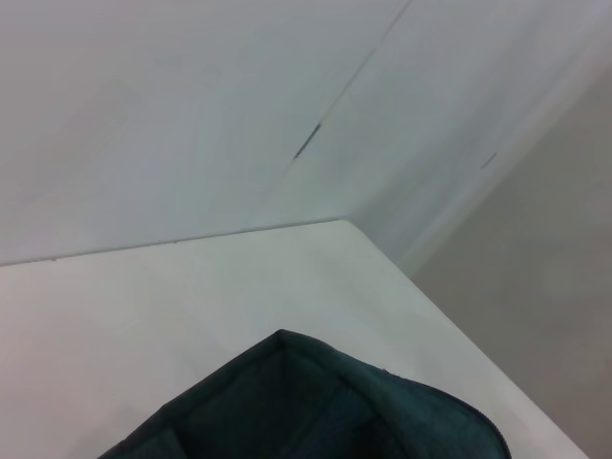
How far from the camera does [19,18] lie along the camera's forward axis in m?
0.294

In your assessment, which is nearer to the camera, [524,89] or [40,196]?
[40,196]

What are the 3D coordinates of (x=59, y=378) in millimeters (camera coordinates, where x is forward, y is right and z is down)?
(392, -152, 92)

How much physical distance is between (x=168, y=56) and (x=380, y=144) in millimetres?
414

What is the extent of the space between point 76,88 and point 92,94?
0.013m

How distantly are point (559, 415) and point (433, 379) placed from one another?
3.649 feet

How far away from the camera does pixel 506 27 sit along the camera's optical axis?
75.9 centimetres

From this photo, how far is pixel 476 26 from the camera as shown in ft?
2.263

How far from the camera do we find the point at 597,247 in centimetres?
153.5

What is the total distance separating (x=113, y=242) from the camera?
50.5cm

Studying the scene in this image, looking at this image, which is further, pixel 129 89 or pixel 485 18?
pixel 485 18

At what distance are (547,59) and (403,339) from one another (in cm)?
55.7

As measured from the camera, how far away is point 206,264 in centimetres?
58.5

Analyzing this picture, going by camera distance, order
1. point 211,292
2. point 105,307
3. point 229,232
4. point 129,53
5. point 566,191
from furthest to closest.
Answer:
point 566,191 → point 229,232 → point 211,292 → point 105,307 → point 129,53

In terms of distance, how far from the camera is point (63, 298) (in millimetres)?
444

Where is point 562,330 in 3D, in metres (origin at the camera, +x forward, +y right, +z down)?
(1.591, 0.647, 0.255)

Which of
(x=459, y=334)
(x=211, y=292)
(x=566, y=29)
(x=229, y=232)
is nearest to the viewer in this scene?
(x=211, y=292)

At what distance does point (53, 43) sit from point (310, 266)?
1.425 ft

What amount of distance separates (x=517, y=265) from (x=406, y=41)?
3.760 feet

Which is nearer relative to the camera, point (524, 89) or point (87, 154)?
point (87, 154)

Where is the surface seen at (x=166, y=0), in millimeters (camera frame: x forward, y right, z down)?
(348, -76, -126)

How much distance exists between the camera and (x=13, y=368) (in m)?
0.377

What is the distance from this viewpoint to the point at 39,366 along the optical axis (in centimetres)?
39.0
